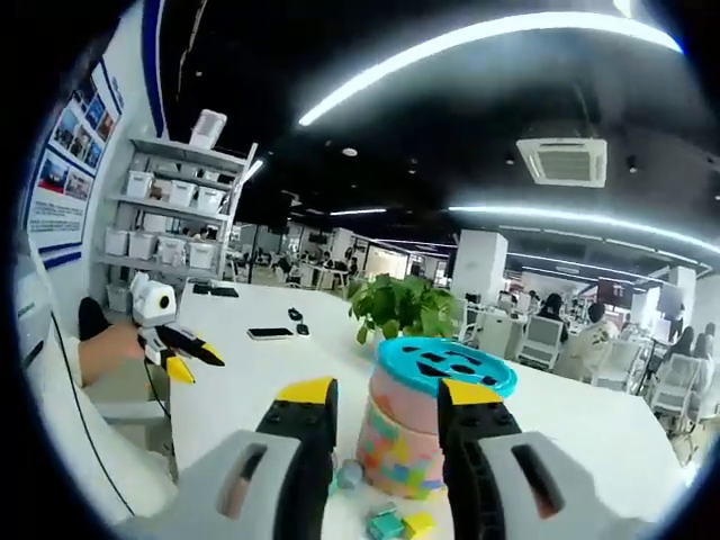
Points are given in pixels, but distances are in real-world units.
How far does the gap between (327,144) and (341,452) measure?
11.802ft

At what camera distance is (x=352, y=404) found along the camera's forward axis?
46.3 cm

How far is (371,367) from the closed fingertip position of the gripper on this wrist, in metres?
0.605

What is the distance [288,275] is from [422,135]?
480.9 cm

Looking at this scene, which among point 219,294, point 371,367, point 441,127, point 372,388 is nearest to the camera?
point 372,388

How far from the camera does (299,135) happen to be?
9.377ft

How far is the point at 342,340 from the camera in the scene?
2.917ft

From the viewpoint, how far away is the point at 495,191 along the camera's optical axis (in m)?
3.216

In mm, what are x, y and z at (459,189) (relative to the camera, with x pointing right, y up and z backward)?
(1303, 1404, -3539)

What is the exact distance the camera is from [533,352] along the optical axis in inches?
84.98

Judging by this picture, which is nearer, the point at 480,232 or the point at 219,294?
the point at 219,294

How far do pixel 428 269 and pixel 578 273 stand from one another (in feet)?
13.228

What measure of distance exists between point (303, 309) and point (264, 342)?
564 millimetres

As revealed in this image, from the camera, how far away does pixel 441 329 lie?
2.158 ft

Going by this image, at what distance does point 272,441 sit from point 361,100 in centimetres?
273.0

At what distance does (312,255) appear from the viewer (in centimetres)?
594.1

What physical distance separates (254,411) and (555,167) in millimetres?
2824

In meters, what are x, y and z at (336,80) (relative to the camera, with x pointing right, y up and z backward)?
(-0.423, 1.926, -1.719)

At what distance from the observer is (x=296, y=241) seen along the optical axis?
19.627 ft

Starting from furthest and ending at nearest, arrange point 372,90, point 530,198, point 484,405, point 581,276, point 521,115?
point 581,276 → point 530,198 → point 372,90 → point 521,115 → point 484,405

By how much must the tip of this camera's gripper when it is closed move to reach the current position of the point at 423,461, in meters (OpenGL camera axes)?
(0.040, -0.164, -0.084)

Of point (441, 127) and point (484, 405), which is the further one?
point (441, 127)

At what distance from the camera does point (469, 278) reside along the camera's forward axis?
4.802 metres

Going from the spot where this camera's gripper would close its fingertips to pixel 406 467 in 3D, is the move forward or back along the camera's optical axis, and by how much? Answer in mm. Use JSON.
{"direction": "forward", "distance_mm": 90}

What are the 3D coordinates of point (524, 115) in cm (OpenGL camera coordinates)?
(135.2, 149.5, -151.7)

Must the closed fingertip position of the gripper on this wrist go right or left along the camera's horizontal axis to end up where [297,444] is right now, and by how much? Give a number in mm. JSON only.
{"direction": "left", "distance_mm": 34}
